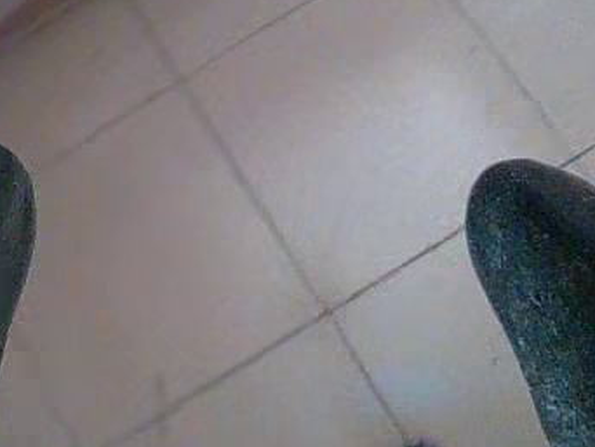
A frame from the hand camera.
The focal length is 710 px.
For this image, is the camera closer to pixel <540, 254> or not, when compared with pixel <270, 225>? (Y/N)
Y
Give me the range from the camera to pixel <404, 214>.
74.2 centimetres
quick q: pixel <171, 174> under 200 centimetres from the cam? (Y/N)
Y
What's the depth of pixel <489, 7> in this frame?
76.3 centimetres
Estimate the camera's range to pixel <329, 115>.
75.8 centimetres
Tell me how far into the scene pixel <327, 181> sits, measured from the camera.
75.0 centimetres
